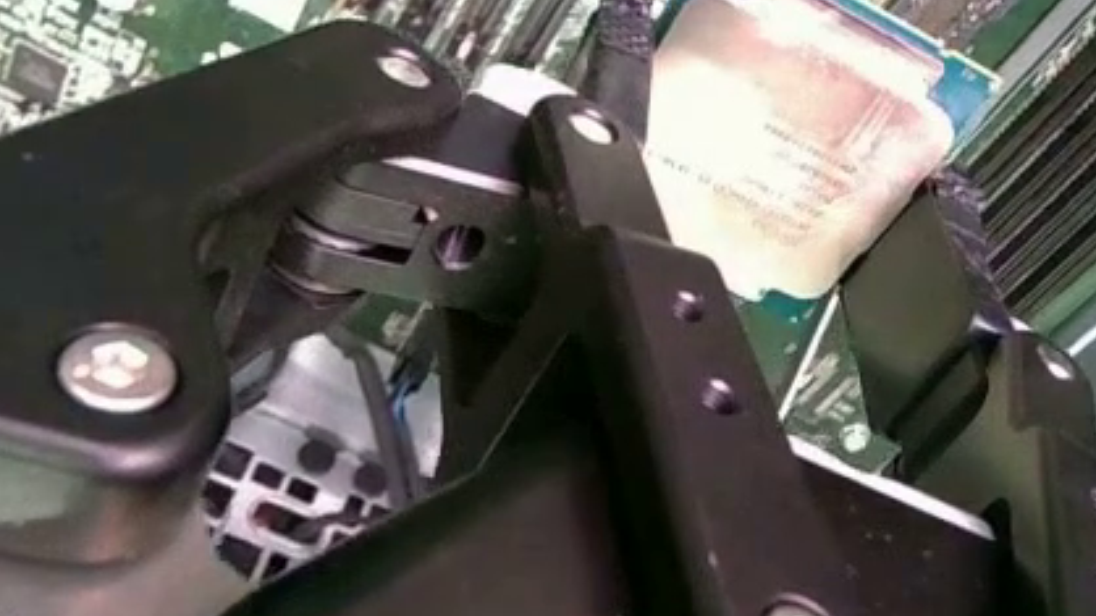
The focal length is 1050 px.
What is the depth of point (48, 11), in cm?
20.9
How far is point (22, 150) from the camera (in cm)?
7.1
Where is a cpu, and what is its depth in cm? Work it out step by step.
Location: (829, 150)
Endpoints: (654, 61), (903, 205)
Apparent size = sqrt((903 - 654)^2 + (205 - 61)^2) = 288 px
Physical size: about 4.2 cm
Distance = focal length * physical size / apparent size = 1050 * 4.2 / 288 = 15.3 cm
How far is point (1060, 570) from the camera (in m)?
0.081
